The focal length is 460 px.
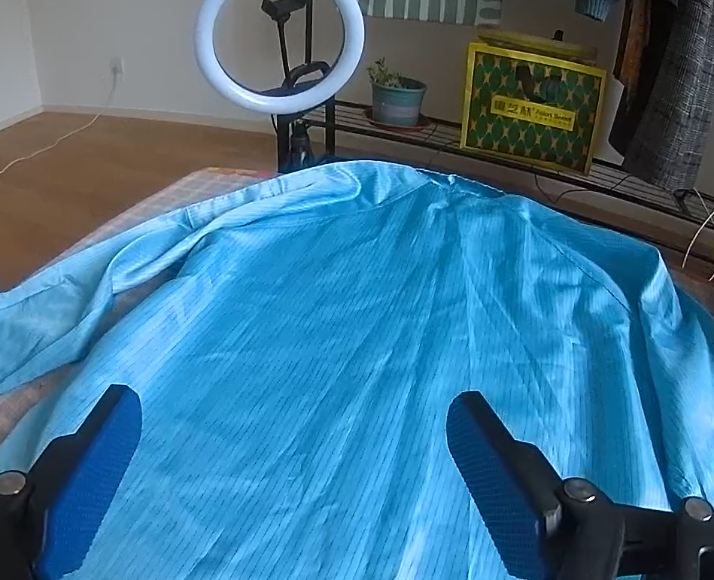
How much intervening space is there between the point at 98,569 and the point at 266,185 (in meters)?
0.448

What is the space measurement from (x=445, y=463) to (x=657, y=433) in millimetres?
194

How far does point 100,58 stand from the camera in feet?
5.831

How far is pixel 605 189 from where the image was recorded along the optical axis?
0.959m

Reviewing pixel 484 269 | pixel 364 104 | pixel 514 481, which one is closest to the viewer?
pixel 514 481

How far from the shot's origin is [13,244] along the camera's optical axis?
3.549ft

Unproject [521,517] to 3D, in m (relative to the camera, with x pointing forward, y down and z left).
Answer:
(0.080, 0.045, -0.034)

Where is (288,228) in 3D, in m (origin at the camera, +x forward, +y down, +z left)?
(0.532, -0.071, 0.079)

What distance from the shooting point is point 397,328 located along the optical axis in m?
0.417

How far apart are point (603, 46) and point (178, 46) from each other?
62.61 inches

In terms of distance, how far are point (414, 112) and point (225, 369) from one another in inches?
39.03

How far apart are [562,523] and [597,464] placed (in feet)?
0.941

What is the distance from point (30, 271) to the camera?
3.265ft

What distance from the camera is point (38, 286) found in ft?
1.385

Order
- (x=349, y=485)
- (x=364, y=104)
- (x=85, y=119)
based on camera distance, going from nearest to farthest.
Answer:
1. (x=349, y=485)
2. (x=364, y=104)
3. (x=85, y=119)

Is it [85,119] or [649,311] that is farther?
[85,119]

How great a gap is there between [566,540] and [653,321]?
448 millimetres

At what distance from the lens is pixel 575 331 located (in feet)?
1.405

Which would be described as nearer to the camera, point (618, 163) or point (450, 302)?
point (450, 302)

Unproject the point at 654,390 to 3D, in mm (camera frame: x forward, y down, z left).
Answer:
(359, 95, -278)

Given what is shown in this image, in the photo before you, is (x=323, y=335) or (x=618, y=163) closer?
(x=323, y=335)

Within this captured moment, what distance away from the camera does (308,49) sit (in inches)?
45.17

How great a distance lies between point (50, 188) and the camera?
1.350 metres
